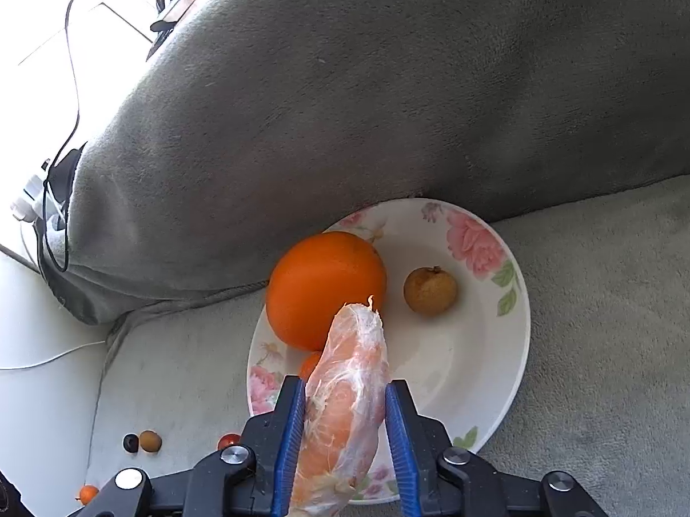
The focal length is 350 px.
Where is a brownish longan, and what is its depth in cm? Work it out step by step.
Location: (431, 290)
Edges: (403, 292), (459, 292)
Span in pixels = 459 - 403 = 56 px
Physical span ~ 3.1 cm
Distance = focal length * physical span / span in pixels = 350 * 3.1 / 56 = 19.4 cm
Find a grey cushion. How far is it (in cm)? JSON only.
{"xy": [623, 395], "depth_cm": 11.9}
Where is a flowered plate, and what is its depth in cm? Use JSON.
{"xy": [504, 339], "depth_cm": 14.7}
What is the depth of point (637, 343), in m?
0.123
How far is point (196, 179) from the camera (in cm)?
18.9
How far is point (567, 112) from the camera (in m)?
0.121
